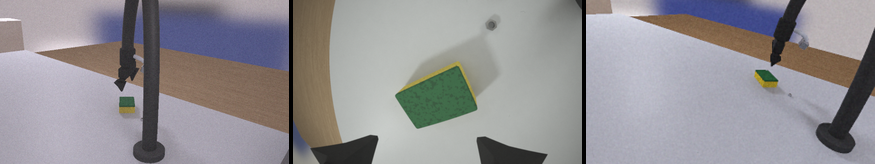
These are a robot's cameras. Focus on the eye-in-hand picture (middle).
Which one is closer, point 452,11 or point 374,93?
point 452,11

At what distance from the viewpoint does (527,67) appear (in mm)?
153

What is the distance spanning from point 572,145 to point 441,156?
32.9 centimetres

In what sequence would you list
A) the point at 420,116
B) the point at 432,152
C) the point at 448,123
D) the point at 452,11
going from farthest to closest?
the point at 432,152 > the point at 448,123 > the point at 420,116 > the point at 452,11

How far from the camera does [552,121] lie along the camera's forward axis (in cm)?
17.1

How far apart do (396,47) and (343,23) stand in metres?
0.124

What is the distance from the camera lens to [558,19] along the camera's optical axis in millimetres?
117

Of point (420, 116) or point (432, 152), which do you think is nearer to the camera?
point (420, 116)

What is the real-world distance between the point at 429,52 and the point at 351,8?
16.1cm

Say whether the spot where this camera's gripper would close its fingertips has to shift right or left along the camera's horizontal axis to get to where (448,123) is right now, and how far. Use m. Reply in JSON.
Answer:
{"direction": "right", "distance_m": 0.027}

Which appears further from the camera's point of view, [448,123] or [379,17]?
[448,123]

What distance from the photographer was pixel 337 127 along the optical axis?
62.36 inches

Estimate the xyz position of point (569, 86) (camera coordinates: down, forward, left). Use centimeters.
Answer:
(0.7, 14.4, -22.0)

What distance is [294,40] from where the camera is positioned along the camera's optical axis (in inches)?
47.86

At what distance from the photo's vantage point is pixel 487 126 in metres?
0.197

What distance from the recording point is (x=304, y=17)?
102.5 cm

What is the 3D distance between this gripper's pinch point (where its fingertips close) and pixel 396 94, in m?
0.089

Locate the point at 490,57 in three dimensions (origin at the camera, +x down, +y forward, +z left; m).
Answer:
(-0.031, 0.160, -0.068)

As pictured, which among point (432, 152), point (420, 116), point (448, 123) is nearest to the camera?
point (420, 116)

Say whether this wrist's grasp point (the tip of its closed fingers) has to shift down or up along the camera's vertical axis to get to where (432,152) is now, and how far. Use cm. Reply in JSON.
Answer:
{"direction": "down", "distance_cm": 9.3}

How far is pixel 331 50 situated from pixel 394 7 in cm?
16.8

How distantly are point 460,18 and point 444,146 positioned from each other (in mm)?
215

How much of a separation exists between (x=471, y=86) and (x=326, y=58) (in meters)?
1.669

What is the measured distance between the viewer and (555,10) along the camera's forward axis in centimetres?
11.4

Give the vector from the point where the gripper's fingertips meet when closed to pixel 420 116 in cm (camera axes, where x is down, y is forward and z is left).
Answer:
(-0.1, 7.5, 1.3)

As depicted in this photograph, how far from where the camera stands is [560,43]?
0.128 m

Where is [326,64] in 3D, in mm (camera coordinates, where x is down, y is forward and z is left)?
(-209, 1183, 1329)
